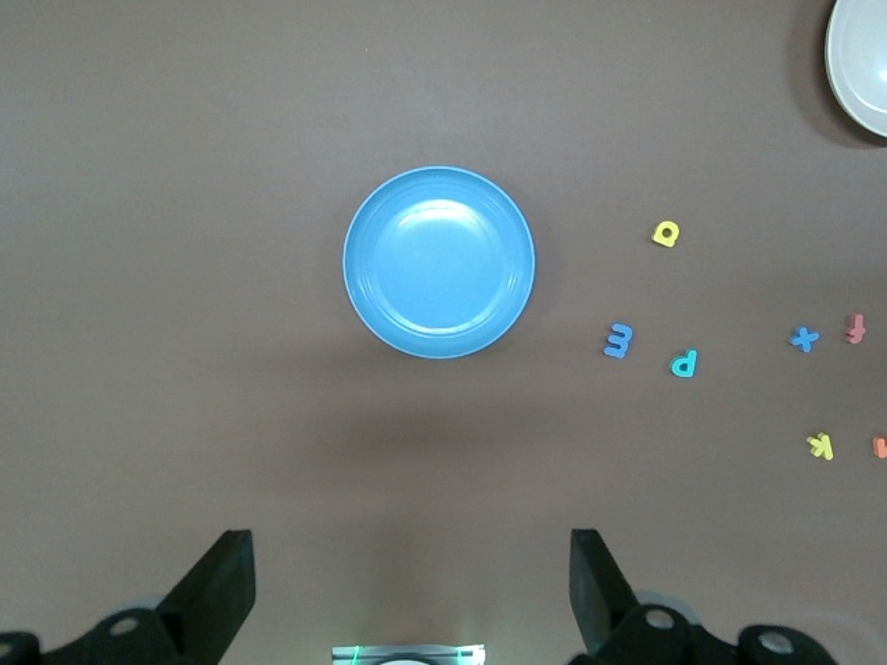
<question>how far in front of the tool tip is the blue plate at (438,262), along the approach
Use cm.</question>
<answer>Estimated 42.0 centimeters.</answer>
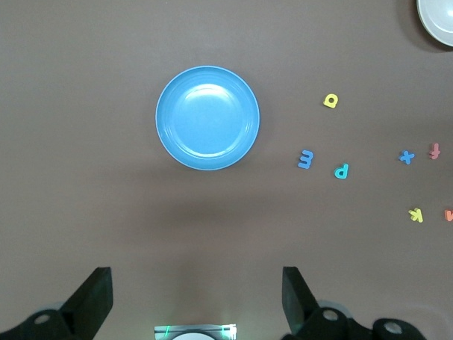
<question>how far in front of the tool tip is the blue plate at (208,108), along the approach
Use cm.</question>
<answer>Estimated 41.4 centimeters.</answer>
